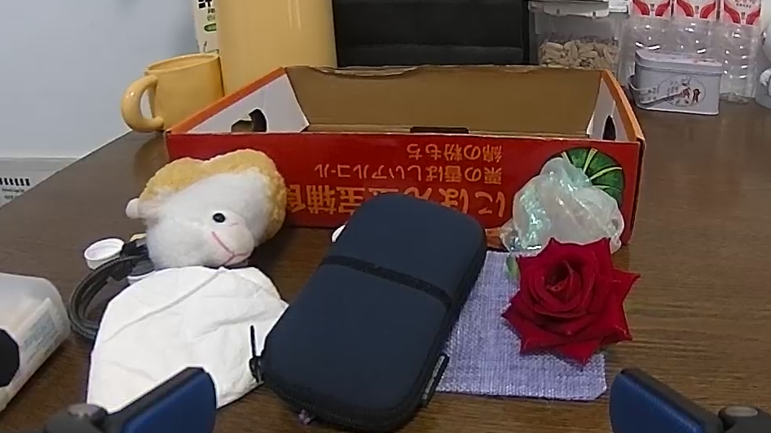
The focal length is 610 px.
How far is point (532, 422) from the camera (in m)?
0.25
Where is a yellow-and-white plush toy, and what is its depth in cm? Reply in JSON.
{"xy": [212, 210], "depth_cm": 31.0}
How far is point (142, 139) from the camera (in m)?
0.66
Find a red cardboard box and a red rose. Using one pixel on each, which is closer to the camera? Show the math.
Red cardboard box: at (456, 137), depth: about 36.7 cm
Red rose: at (566, 309), depth: about 25.2 cm
Compare the depths: 25.2 < 36.7
Closer: red rose
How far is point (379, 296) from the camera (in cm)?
27.1
